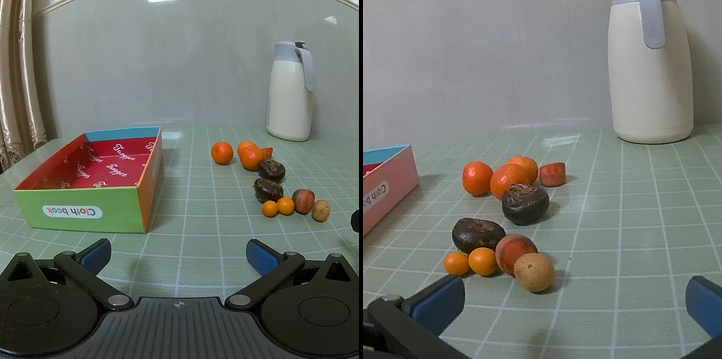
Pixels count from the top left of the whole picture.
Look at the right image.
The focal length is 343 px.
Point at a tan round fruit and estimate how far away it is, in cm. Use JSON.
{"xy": [535, 272], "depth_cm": 21.1}
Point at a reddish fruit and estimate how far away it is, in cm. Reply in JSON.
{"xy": [514, 252], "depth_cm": 22.8}
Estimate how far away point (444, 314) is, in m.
0.110
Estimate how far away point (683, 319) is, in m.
0.183
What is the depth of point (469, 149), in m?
0.570
